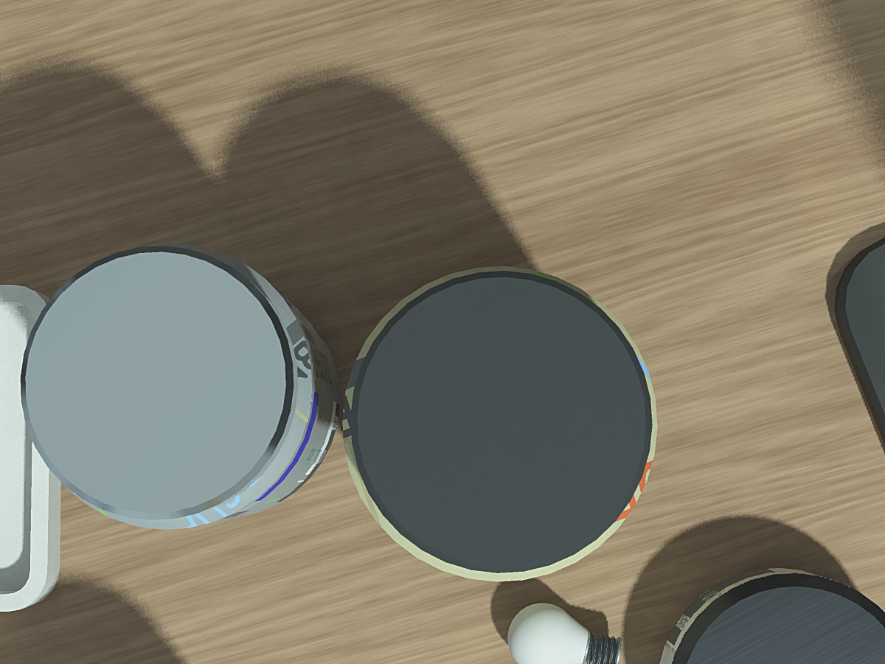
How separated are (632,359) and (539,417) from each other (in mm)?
30

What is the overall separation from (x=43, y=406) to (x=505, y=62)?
8.88 inches

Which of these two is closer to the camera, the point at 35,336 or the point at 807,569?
the point at 35,336

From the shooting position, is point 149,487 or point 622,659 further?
point 622,659

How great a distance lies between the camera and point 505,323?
16.79 inches

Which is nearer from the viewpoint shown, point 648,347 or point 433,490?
point 433,490

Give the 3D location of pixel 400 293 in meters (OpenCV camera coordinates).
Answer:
(-0.015, -0.014, 0.564)

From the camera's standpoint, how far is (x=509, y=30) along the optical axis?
57.1 cm

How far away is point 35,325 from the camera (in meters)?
0.435

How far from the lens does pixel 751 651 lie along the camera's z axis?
51.7 cm

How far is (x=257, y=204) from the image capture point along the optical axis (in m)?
0.567

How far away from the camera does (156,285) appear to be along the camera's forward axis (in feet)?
1.424

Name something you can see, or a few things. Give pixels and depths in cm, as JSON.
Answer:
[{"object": "jar", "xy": [178, 388], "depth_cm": 43.1}]

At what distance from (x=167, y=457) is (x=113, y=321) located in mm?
40

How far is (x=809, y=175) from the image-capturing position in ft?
1.855

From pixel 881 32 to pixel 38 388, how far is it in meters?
0.328

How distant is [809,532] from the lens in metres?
0.555

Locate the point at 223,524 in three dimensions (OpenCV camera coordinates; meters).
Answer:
(-0.078, 0.068, 0.558)
